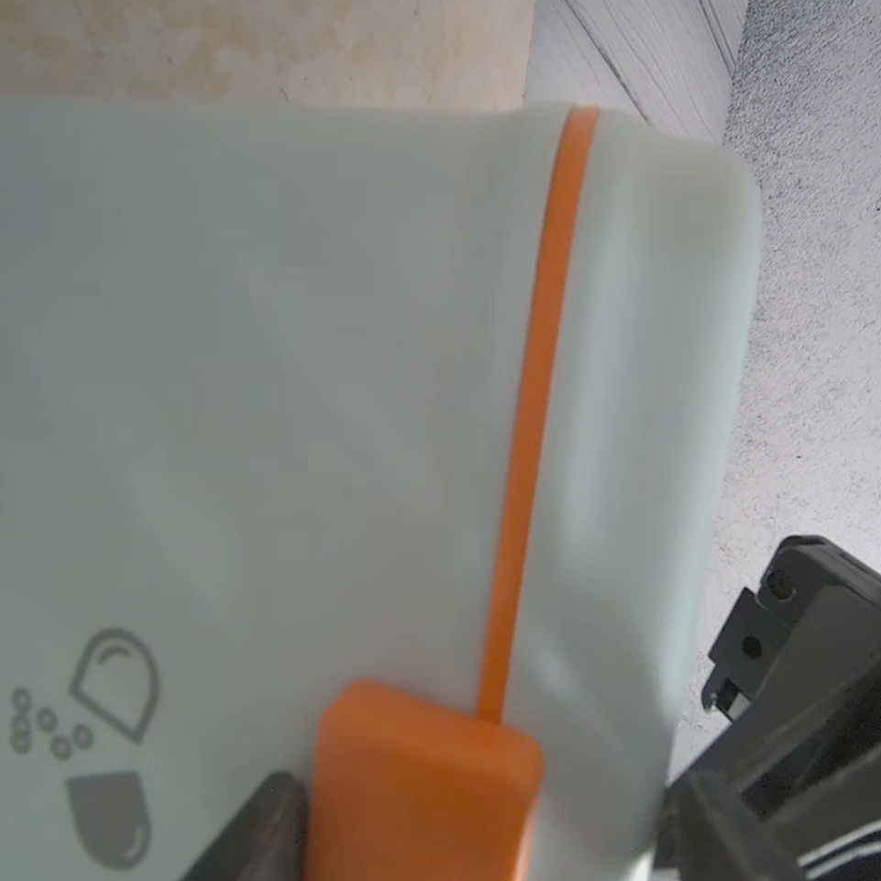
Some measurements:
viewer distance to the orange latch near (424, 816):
3 inches
